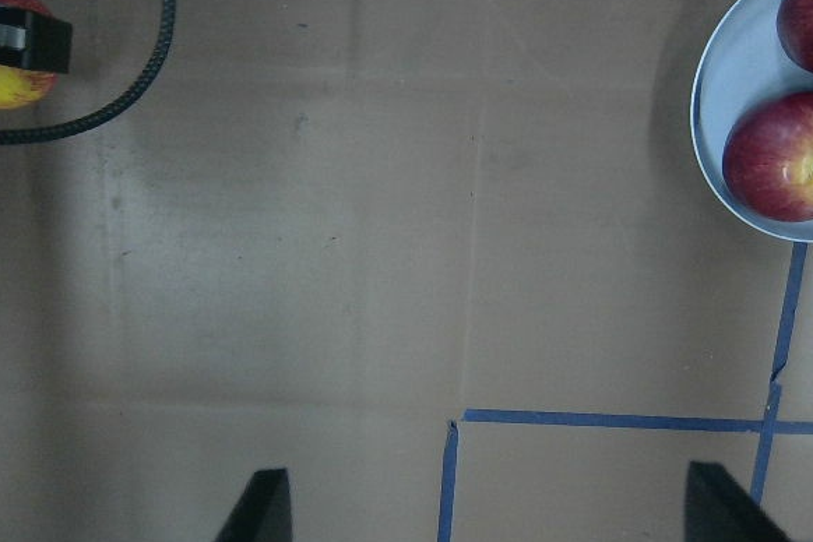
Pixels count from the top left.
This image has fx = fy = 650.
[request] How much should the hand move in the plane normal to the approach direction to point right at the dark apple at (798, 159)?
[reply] 20 centimeters right; 9 centimeters up
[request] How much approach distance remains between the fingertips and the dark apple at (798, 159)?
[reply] 22 centimeters
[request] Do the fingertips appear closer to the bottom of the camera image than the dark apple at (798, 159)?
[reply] yes
